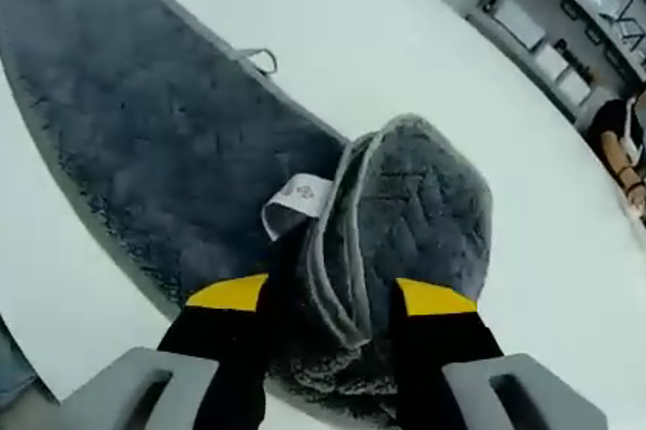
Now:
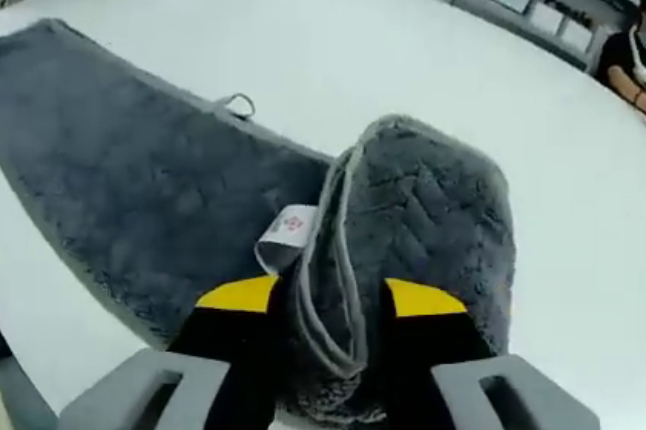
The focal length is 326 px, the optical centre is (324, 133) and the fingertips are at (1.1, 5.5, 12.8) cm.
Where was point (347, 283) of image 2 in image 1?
[353, 261]
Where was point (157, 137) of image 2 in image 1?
[179, 71]
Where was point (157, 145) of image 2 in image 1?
[178, 79]
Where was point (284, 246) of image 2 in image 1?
[294, 212]
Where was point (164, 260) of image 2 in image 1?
[172, 200]
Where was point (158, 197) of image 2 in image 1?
[173, 133]
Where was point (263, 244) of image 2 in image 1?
[272, 206]
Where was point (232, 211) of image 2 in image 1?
[244, 167]
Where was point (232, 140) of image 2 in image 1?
[253, 94]
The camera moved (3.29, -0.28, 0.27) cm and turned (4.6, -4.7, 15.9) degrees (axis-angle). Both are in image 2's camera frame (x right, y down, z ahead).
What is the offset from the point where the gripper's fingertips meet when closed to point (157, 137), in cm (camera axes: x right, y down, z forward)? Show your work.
Same point in image 1: (179, 71)
Lens distortion: too large to triangulate
Estimated depth ≈ 21.1 cm
Right of the camera ≈ -12.0 cm
Down from the camera ≈ 0.3 cm
Offset = (right, down, depth) - fingertips = (-12.0, 0.3, 21.1) - (1.1, 5.5, 12.8) = (-13.1, -5.2, 8.3) cm
Between the fingers? no
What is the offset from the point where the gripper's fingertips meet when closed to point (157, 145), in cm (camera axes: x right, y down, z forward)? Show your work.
Same point in image 1: (178, 79)
Lens distortion: too large to triangulate
Estimated depth ≈ 20.5 cm
Right of the camera ≈ -11.7 cm
Down from the camera ≈ 0.8 cm
Offset = (right, down, depth) - fingertips = (-11.7, 0.8, 20.5) - (1.1, 5.5, 12.8) = (-12.8, -4.7, 7.7) cm
Between the fingers? no
